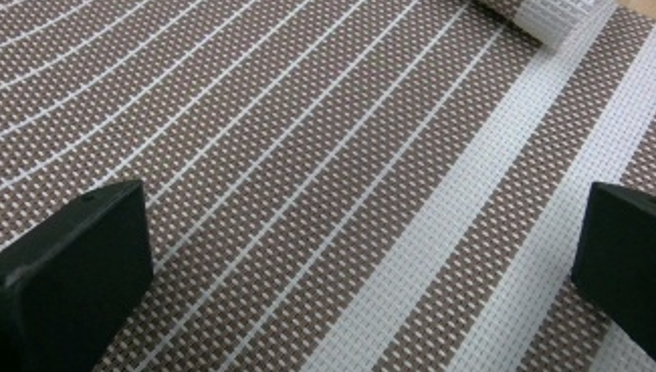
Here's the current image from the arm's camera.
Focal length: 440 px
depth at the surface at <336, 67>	124 mm.
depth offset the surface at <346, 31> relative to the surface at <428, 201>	21 mm.
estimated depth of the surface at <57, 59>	123 mm.
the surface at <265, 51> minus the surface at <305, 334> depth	30 mm.
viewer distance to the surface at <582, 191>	107 mm.
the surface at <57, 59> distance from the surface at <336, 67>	80 mm.
